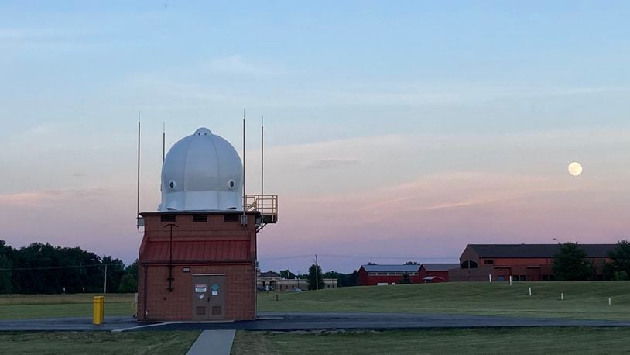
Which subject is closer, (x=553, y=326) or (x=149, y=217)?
(x=553, y=326)

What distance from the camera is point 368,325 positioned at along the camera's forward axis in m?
33.1

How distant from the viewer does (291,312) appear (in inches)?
1954

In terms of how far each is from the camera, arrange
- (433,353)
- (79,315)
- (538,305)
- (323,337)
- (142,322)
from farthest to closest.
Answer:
(538,305) → (79,315) → (142,322) → (323,337) → (433,353)

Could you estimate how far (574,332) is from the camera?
28.7 metres

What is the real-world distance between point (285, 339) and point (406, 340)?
14.6ft

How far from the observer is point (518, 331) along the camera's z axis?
29438 mm

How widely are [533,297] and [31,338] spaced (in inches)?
2289

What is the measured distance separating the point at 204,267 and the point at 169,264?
1.85 metres

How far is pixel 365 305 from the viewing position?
66.4m

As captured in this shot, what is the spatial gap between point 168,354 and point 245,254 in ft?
58.9

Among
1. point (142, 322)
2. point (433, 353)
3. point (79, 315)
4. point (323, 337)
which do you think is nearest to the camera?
point (433, 353)

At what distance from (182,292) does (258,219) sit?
19.0ft

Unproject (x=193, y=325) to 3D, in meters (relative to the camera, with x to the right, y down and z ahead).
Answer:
(-5.78, 7.03, 36.59)

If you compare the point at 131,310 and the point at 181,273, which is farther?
the point at 131,310

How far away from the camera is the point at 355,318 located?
1560 inches

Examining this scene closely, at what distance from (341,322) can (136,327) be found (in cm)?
936

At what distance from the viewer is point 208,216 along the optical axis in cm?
4181

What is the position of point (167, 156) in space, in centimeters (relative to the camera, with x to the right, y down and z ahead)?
(-857, -119, 4459)

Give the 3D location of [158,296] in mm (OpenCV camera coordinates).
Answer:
(-8253, 6256, 40406)

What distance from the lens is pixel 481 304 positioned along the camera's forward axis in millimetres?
65812

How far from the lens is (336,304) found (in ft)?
235
